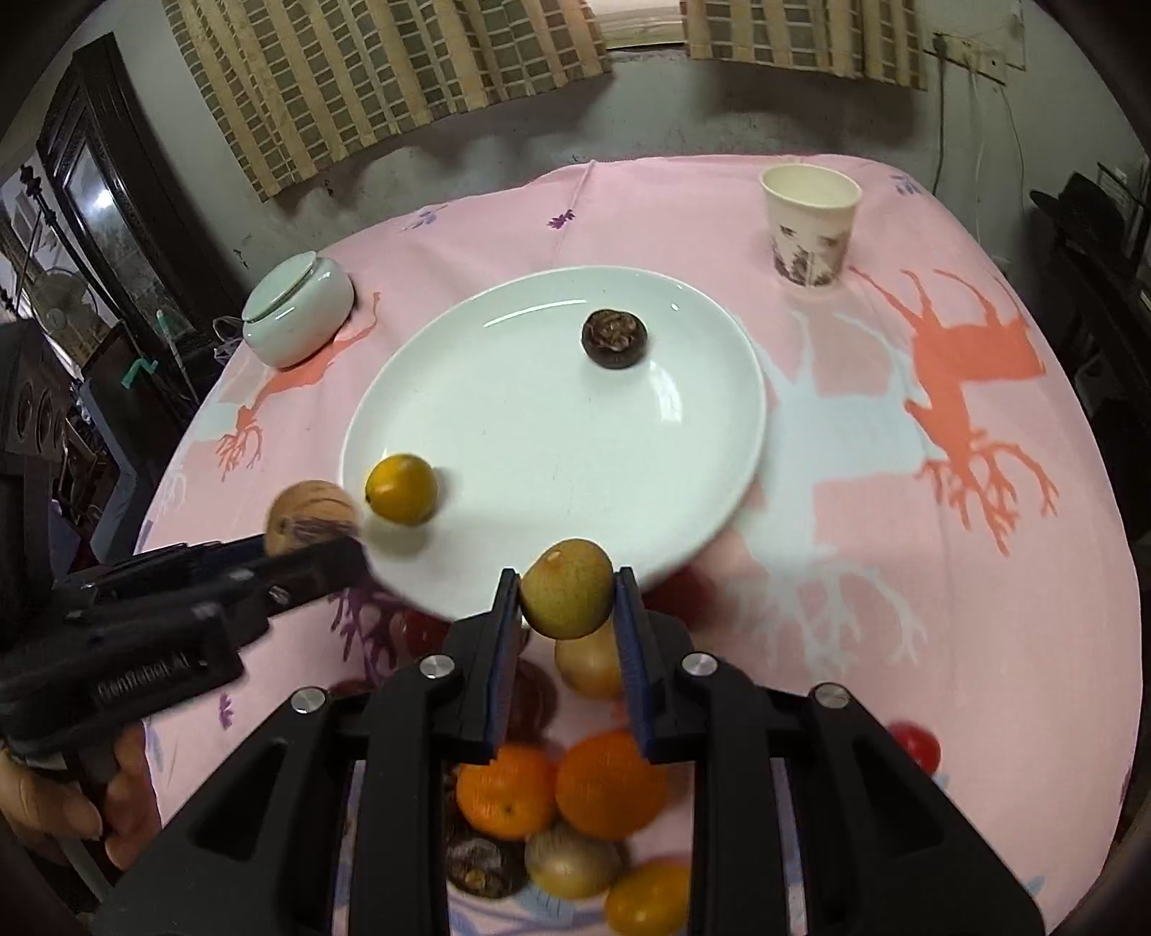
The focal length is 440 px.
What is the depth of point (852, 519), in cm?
19.0
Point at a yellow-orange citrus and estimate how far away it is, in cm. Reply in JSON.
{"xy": [401, 487], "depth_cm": 22.5}
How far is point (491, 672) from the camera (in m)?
0.080
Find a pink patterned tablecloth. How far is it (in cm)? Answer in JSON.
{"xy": [900, 504], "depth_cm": 18.3}
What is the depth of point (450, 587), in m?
0.212
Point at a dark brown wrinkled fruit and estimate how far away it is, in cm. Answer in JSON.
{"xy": [614, 336], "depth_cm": 26.4}
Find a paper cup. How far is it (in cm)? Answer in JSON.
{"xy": [811, 224], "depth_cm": 21.9}
